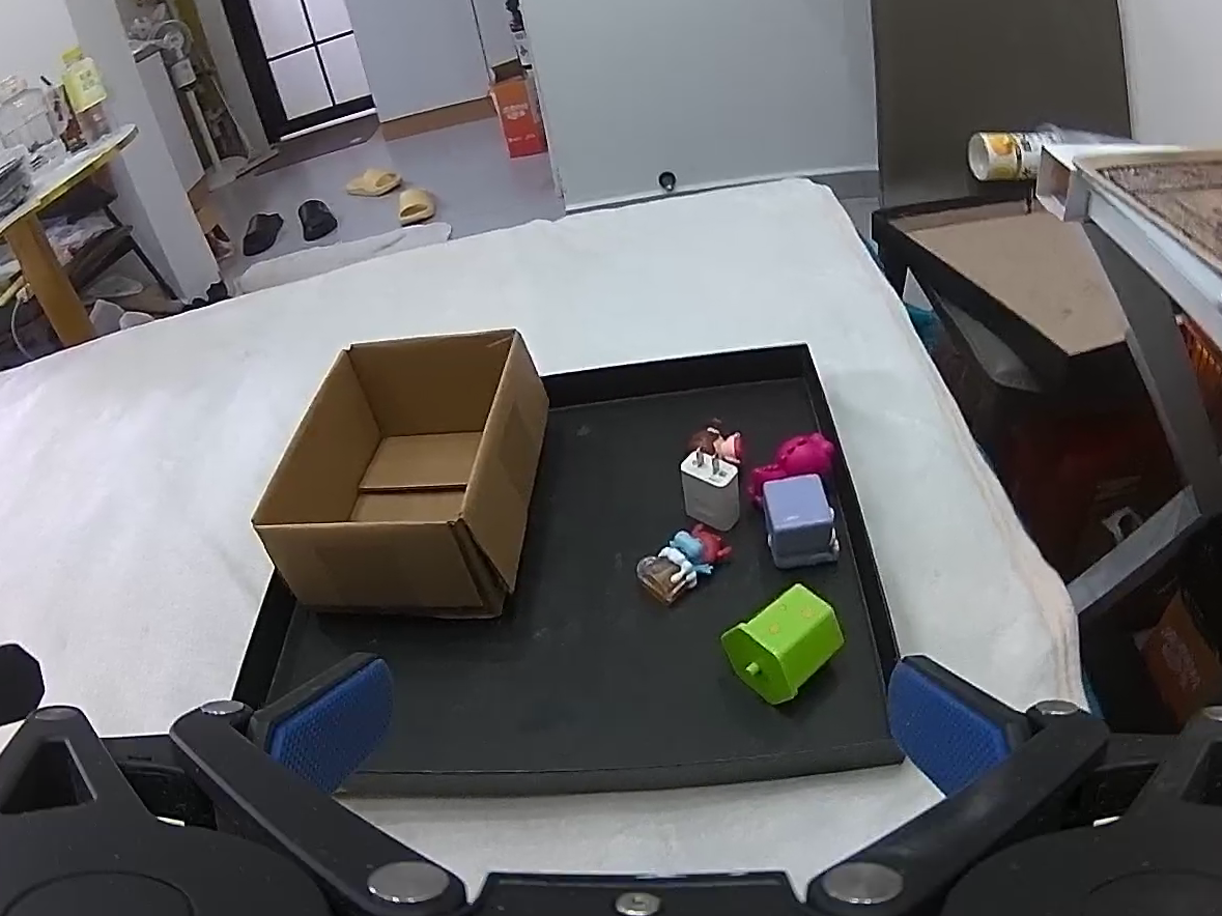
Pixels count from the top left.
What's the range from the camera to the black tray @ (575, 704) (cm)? 44.2 cm
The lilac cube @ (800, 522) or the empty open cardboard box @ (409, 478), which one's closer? the lilac cube
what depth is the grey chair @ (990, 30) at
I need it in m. 0.804 m
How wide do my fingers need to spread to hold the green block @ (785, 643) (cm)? 6.5 cm
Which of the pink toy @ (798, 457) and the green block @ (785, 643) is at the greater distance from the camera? the pink toy
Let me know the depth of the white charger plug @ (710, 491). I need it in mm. 501 mm
